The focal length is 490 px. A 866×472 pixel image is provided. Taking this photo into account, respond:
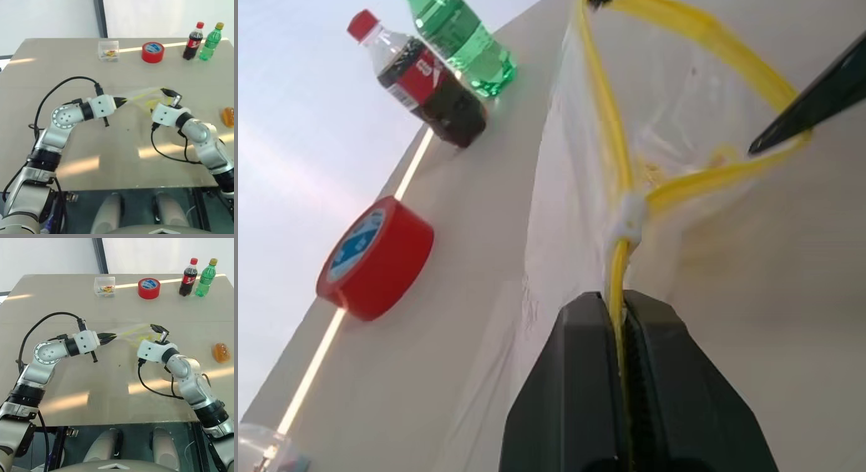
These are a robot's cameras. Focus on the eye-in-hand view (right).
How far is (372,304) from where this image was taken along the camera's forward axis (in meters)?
0.421

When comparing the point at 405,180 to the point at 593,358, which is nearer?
the point at 593,358

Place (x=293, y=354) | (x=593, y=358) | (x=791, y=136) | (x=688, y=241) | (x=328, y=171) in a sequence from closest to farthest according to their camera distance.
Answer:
(x=593, y=358) → (x=791, y=136) → (x=688, y=241) → (x=293, y=354) → (x=328, y=171)

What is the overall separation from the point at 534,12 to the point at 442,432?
593 millimetres

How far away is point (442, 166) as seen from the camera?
1.830ft

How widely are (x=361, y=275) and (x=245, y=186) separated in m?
0.388

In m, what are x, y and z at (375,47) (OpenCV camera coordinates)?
(-0.168, -0.179, 0.481)

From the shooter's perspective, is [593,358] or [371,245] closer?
[593,358]

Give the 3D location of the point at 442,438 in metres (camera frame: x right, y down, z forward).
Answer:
(-0.058, 0.108, 0.256)

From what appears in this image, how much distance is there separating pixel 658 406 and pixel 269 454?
1.330 feet

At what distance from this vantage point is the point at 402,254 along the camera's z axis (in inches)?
16.75

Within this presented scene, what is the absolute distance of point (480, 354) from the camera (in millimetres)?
281

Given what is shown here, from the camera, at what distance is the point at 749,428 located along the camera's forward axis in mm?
62

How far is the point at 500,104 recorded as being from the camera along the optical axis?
1.797 ft

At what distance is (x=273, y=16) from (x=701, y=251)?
77.1cm

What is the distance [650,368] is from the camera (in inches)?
2.67

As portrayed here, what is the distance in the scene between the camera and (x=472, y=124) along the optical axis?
52.6 centimetres

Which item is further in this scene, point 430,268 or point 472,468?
point 430,268

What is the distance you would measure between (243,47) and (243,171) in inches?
6.80

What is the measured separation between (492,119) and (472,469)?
389mm

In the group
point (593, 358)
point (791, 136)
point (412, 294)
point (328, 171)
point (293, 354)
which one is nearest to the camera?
point (593, 358)

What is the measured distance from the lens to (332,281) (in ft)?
1.414

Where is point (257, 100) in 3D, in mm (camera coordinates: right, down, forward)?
(-413, -190, 702)
